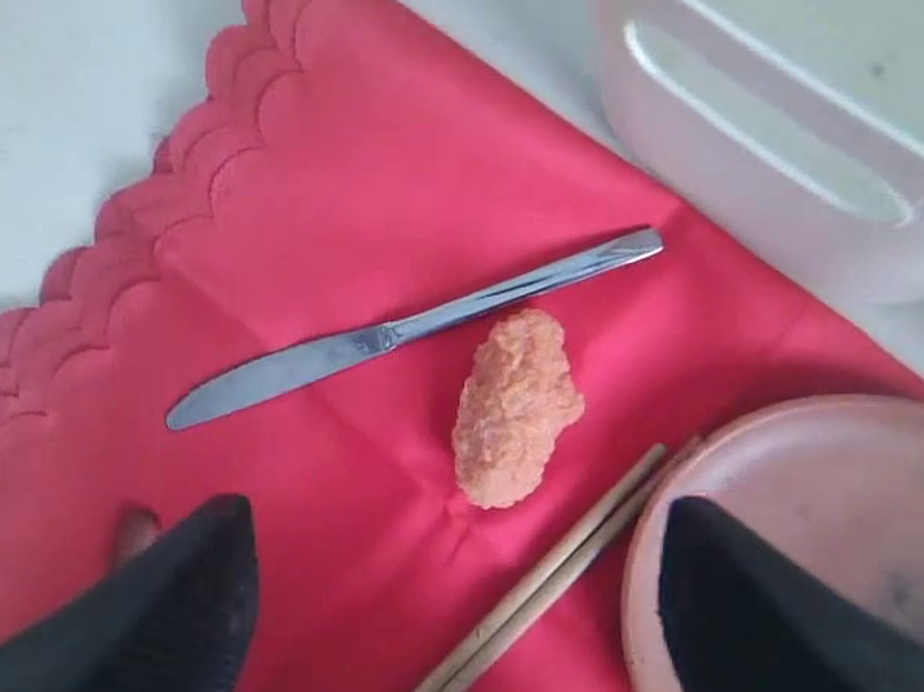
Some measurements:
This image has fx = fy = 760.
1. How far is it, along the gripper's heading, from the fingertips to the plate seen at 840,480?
0.117 m
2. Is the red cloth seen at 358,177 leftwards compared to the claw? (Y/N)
Y
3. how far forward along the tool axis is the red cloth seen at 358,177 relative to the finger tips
0.207 m
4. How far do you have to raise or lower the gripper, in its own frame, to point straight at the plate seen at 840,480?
down: 0.058 m
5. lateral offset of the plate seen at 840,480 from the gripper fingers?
right: 0.126 m
